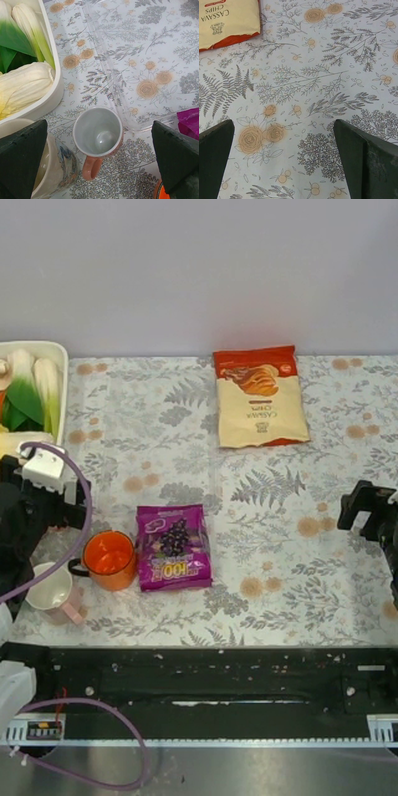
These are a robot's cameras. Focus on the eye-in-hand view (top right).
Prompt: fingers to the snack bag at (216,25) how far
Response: about 32.4 cm

